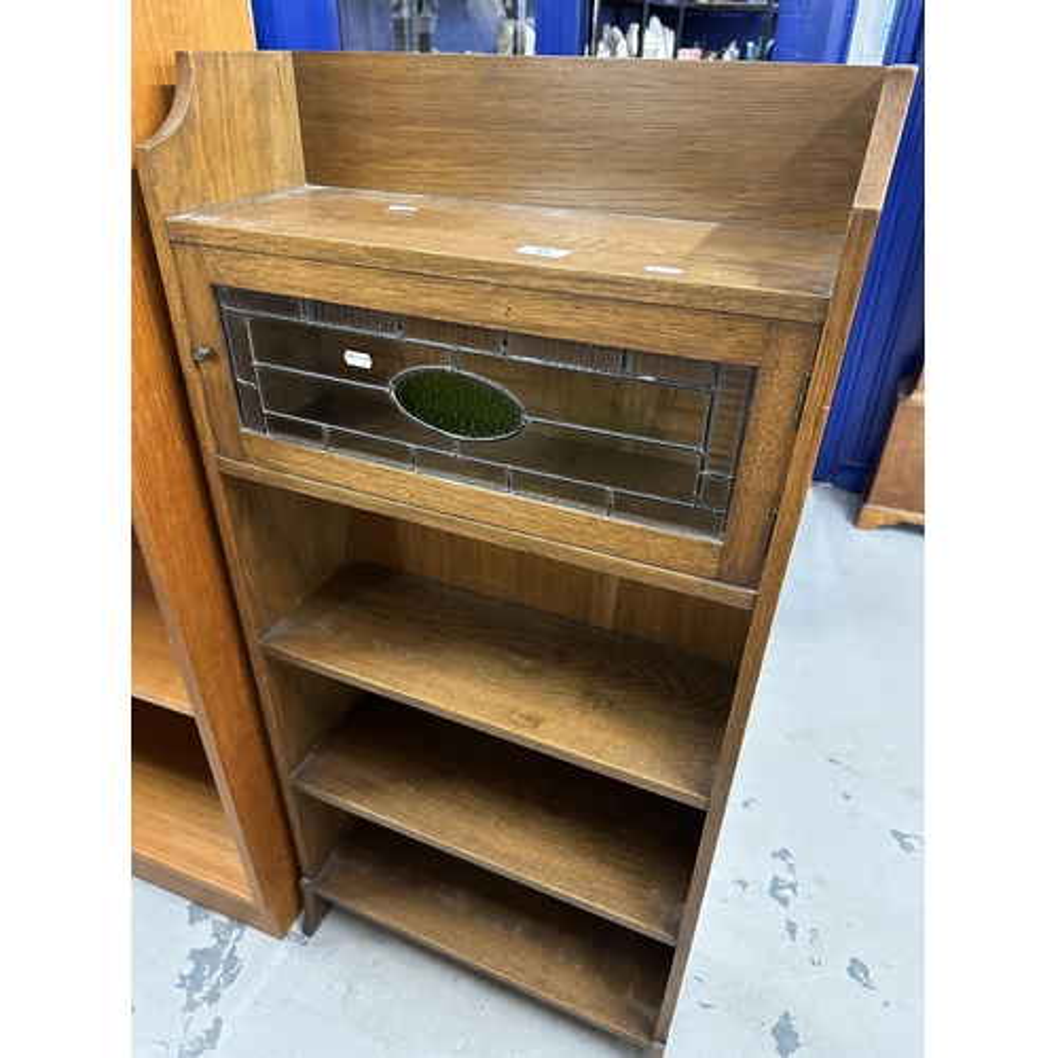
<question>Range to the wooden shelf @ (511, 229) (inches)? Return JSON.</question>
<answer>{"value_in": 35.2}</answer>
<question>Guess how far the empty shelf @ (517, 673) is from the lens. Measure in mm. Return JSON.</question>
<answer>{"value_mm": 1153}</answer>
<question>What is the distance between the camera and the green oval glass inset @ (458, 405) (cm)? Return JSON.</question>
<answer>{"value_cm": 92.8}</answer>
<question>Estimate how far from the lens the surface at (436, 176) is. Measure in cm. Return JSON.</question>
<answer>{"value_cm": 100.3}</answer>
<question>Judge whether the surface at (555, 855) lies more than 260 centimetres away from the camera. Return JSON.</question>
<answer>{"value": false}</answer>
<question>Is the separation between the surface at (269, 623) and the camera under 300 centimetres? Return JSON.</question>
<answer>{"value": true}</answer>
